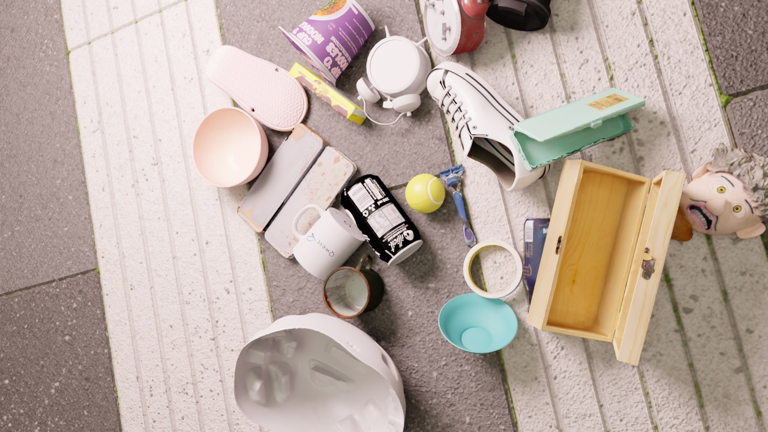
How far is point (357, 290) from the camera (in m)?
0.89
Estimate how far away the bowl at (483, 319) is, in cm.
86.9
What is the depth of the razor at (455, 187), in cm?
91.3
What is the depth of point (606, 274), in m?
0.70
